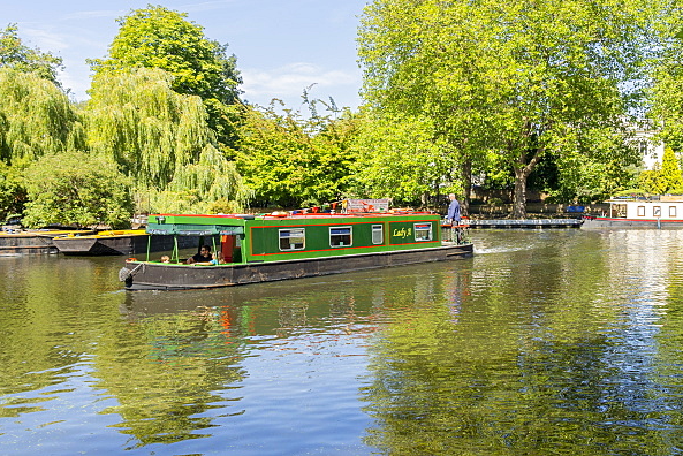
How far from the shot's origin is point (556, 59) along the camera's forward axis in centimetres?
5713

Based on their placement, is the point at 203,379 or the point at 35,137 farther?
the point at 35,137

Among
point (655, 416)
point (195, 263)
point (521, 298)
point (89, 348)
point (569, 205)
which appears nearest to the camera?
point (655, 416)

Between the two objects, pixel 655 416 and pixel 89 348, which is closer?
pixel 655 416

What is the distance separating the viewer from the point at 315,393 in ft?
39.0

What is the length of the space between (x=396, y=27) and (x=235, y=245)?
41.2m

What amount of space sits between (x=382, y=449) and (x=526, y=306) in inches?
444

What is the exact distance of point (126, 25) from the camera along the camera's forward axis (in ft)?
216

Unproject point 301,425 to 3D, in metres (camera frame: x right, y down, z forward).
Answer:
(-0.51, 2.57, 10.25)

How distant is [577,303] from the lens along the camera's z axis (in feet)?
65.1

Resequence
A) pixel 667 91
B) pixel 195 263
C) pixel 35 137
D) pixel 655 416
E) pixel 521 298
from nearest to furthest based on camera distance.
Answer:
pixel 655 416 < pixel 521 298 < pixel 195 263 < pixel 35 137 < pixel 667 91

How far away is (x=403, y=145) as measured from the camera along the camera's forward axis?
57.4 metres

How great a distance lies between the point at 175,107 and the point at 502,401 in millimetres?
39283

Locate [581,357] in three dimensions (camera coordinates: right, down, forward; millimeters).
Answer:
(4224, 2288, 13339)

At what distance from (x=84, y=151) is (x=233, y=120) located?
2719 cm

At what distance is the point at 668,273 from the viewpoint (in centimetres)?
2617

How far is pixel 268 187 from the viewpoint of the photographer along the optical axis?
58218mm

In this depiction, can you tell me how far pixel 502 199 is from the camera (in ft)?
236

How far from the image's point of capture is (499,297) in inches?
850

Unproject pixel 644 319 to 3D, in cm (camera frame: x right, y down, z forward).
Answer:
(687, 209, 1700)

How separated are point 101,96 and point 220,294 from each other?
26721 mm

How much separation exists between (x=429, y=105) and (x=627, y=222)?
57.0ft
